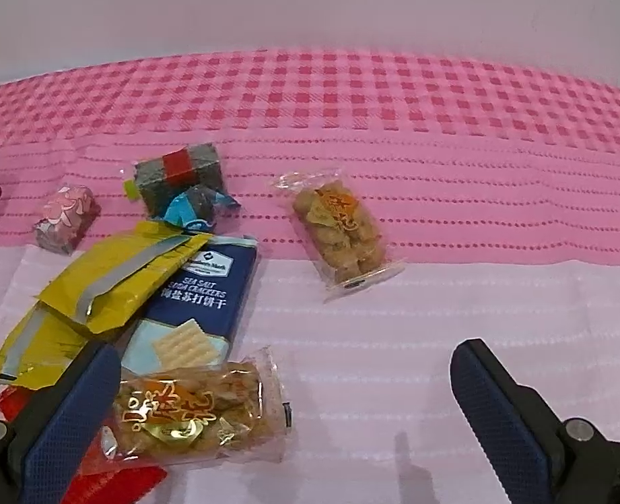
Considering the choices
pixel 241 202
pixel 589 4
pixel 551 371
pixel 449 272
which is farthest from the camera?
pixel 589 4

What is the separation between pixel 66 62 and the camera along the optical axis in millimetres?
440

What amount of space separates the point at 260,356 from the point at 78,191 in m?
0.185

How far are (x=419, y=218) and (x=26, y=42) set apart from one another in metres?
0.544

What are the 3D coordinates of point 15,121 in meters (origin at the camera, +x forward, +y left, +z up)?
(0.379, 0.344, 0.149)

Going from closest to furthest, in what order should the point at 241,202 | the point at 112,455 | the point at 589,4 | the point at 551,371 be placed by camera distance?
the point at 112,455
the point at 551,371
the point at 241,202
the point at 589,4

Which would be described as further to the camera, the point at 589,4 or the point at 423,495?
the point at 589,4

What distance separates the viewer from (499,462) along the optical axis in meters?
0.078

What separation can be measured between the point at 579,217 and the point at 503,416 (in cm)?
26.1

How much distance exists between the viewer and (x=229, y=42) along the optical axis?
422mm

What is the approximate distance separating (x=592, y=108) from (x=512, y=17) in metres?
0.134

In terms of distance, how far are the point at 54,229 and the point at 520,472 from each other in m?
0.287

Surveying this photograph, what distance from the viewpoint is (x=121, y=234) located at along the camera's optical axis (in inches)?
9.84

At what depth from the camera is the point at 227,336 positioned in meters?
0.209

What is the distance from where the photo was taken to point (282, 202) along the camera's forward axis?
0.934 ft

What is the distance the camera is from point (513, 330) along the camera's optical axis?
220mm

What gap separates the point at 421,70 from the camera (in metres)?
0.391

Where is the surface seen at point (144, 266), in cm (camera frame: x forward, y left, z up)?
(21.5, 9.0, -0.9)

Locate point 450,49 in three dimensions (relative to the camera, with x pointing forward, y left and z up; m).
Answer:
(0.407, -0.161, 0.223)

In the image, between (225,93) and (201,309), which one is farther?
(225,93)

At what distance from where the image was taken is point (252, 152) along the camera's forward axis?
1.043 ft

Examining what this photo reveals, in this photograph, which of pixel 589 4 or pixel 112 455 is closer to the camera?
pixel 112 455

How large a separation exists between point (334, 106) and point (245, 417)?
0.908 feet
